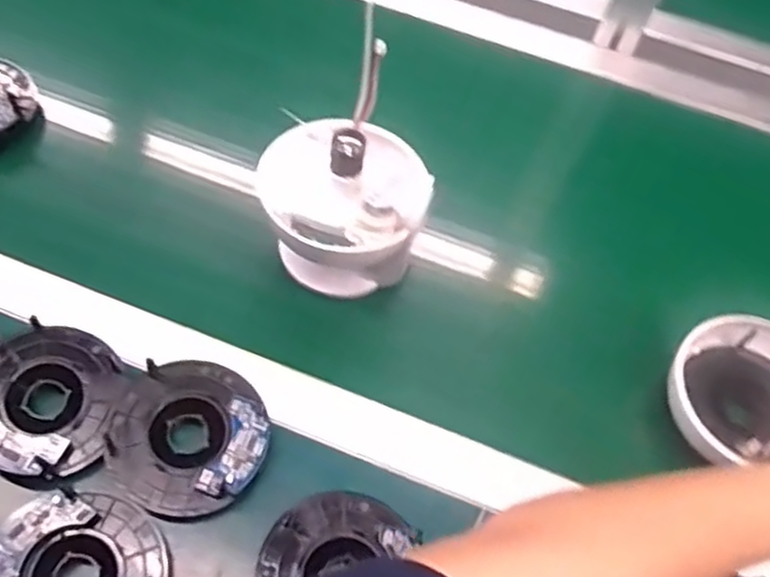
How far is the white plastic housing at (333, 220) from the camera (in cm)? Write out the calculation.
Endpoints: (342, 118), (342, 298)
Real size ≈ 13.2 cm
Size in pixels = 298 - 118 = 180 px
Focal length ≈ 700 px
Distance = focal length × real size / size in pixels = 700 × 13.2 / 180 = 51.3 cm
